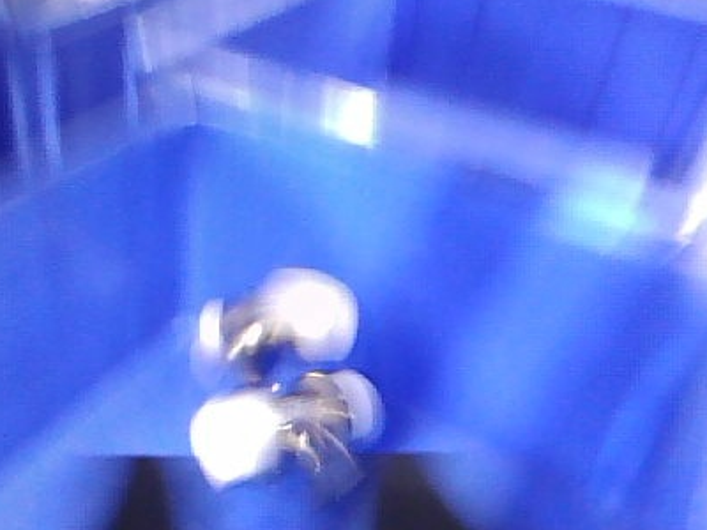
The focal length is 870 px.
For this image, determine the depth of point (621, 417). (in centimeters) 48.7 centimeters.
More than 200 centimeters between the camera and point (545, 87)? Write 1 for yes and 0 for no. 0
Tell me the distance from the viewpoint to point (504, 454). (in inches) 20.8 inches.
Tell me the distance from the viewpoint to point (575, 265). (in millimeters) 458 millimeters.
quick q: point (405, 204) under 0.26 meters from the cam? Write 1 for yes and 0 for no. 0
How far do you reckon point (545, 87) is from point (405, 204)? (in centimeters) 46.4 centimeters.
